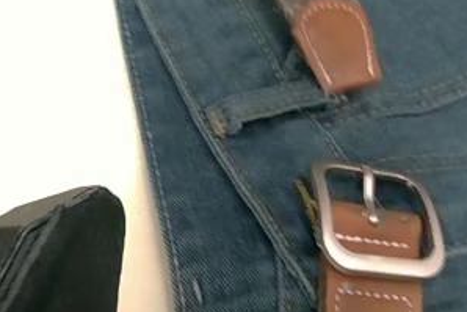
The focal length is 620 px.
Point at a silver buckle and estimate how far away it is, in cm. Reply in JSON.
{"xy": [367, 264], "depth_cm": 17.9}
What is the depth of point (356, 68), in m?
0.231
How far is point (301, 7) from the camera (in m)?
0.234
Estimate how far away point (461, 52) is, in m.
0.265
